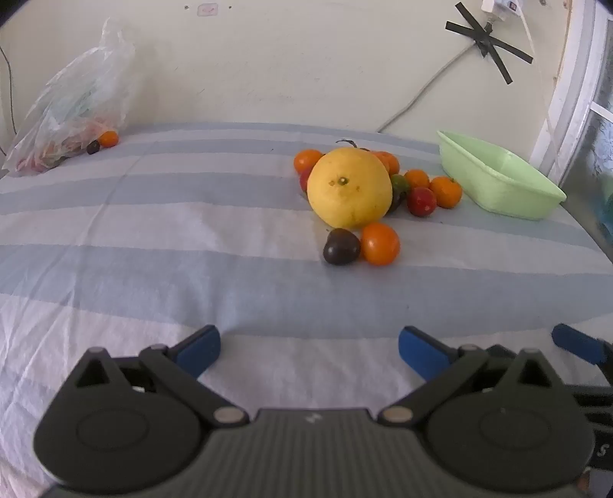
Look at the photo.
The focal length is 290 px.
The true width of the large yellow fruit at [349, 185] is 2.6 inches.
Between the large yellow fruit at [349, 185] and the light green tub at [497, 179], the one more in the foreground is the large yellow fruit.
